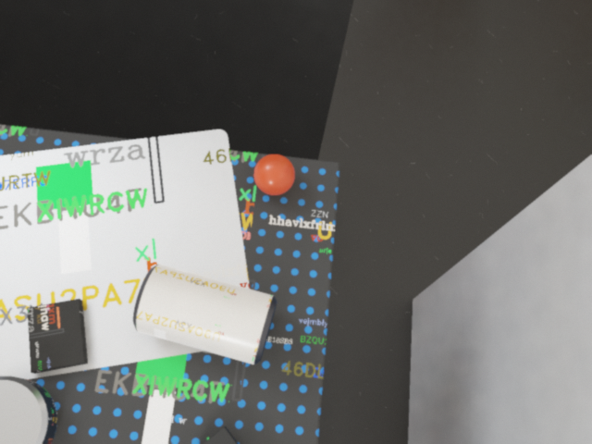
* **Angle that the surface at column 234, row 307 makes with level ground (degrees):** 13
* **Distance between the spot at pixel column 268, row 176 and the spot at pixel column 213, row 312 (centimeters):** 15
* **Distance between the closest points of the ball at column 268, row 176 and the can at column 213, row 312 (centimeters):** 11
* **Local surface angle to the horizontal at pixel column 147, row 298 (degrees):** 10
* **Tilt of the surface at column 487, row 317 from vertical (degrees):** 0
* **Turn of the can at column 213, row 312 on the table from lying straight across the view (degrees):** 15
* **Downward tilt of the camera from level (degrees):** 71
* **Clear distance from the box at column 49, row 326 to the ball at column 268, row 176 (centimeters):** 21
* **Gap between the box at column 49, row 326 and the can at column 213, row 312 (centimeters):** 5
